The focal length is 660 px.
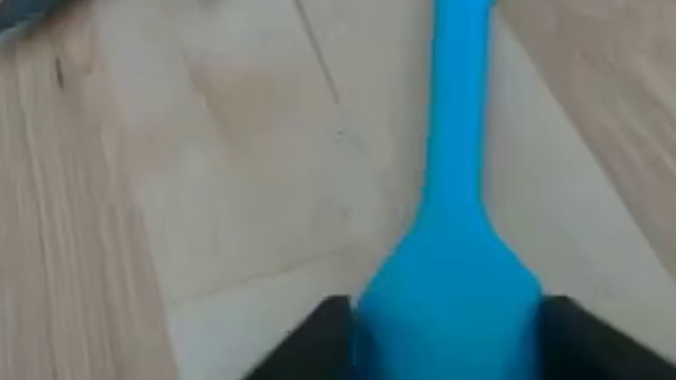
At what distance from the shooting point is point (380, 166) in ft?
0.350

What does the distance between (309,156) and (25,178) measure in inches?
1.75

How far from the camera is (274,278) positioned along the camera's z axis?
9.8 centimetres

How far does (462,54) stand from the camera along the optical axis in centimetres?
11.2

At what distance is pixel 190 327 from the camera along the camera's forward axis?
3.76 inches

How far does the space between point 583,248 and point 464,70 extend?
0.035m

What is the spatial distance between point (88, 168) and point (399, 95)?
0.169ft

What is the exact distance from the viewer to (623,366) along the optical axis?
7.5 centimetres

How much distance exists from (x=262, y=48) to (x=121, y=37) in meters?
0.025

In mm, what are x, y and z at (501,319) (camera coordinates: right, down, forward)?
(24, 19, 93)

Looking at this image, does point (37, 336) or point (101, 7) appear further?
point (101, 7)

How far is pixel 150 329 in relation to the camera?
9.6 centimetres

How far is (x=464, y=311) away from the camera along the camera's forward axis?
94 millimetres

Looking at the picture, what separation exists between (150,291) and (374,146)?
41mm

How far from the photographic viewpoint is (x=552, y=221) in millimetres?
101

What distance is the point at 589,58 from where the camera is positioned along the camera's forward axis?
119 mm

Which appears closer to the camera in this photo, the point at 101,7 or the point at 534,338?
the point at 534,338

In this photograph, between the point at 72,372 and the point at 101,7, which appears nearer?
the point at 72,372

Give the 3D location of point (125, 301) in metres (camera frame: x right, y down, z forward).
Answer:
(-0.030, 0.016, 0.098)

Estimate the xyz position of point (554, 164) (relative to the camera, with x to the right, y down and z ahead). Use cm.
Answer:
(3.6, -0.4, 10.7)
